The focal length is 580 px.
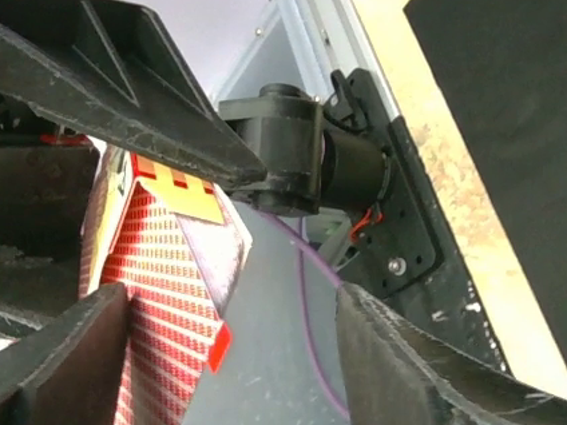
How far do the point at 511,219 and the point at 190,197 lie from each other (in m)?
0.307

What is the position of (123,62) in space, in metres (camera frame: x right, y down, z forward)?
(-0.051, -0.048, 0.183)

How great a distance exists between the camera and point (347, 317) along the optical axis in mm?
129

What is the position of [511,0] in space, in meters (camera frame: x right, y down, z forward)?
(0.155, -0.145, 0.411)

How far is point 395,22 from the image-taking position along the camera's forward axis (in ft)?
1.667

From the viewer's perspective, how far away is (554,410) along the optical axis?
0.246 feet

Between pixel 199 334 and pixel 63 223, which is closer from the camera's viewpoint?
pixel 199 334

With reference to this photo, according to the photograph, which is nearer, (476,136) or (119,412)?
(119,412)

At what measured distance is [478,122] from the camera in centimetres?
42.4

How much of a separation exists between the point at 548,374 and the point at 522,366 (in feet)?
0.058

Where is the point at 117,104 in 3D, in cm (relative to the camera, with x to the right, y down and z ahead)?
(-4.4, -2.8, 15.0)

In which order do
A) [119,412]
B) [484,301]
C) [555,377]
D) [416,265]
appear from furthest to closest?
1. [416,265]
2. [484,301]
3. [555,377]
4. [119,412]

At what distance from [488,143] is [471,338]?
13.5 cm

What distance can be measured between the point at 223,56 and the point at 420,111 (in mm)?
354

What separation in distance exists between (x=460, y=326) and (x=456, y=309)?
1.2 centimetres

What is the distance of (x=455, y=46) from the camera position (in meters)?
0.450

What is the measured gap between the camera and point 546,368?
36.2cm

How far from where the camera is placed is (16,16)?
0.163m

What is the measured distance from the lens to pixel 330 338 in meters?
0.523

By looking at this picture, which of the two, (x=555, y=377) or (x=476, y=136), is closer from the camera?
(x=555, y=377)

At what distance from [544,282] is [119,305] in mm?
315

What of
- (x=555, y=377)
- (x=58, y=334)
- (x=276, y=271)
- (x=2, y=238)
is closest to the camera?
(x=58, y=334)

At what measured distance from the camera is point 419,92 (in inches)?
18.67
